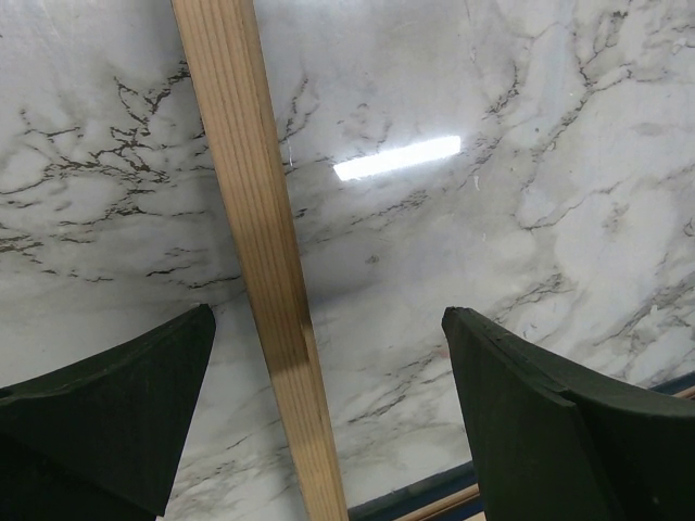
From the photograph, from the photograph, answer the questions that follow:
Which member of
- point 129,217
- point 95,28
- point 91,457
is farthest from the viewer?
point 129,217

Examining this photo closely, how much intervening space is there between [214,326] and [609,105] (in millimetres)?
180

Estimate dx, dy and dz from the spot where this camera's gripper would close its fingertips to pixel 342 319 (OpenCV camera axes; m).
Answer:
(0.003, 0.003, 0.024)

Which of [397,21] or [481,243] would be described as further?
[481,243]

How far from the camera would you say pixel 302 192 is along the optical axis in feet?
0.47

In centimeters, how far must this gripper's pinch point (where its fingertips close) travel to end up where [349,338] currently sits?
3.3

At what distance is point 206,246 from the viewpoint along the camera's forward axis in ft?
0.46

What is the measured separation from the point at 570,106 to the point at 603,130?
2.3 cm

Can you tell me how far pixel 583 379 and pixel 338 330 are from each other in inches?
4.14

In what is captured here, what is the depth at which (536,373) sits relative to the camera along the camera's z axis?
8.7cm

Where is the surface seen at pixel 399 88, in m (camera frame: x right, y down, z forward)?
(0.016, -0.059, 0.140)

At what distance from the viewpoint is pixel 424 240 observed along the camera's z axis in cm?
17.0

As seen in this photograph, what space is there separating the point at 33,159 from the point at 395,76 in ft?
0.36

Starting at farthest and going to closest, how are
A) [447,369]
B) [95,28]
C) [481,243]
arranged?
[447,369] > [481,243] > [95,28]

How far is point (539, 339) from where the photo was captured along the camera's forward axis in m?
0.22

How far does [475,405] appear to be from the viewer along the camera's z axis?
4.69 inches

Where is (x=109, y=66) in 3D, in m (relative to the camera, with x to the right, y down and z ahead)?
(-0.064, -0.053, 0.111)

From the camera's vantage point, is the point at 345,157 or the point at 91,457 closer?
the point at 91,457

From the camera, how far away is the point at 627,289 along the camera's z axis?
23.2cm

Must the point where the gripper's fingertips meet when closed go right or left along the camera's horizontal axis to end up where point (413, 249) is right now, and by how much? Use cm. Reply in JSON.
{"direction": "right", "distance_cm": 3.1}

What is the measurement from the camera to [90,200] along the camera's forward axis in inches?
4.86

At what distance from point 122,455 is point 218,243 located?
7.2cm

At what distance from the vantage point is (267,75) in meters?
0.12

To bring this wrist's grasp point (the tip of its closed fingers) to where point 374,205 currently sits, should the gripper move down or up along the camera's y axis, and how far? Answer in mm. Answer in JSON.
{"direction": "up", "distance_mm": 41}

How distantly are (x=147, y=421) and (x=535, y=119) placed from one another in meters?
0.17

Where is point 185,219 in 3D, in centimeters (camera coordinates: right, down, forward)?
(-5.3, -1.5, 13.5)
